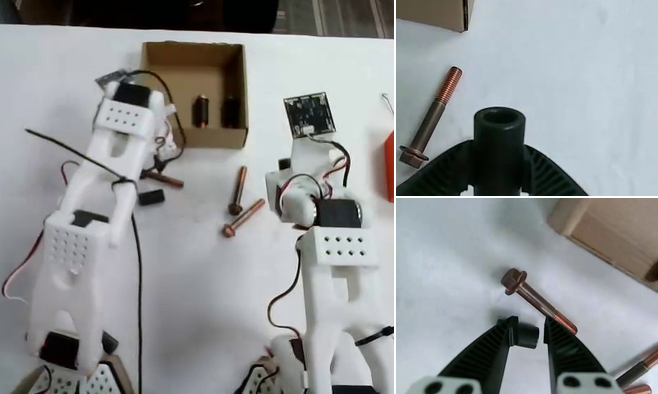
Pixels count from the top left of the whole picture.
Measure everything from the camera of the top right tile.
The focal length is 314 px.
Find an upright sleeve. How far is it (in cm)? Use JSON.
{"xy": [500, 126], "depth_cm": 11.9}
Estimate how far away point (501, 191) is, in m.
0.13
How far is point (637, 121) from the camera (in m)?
0.24
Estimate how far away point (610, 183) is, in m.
0.23
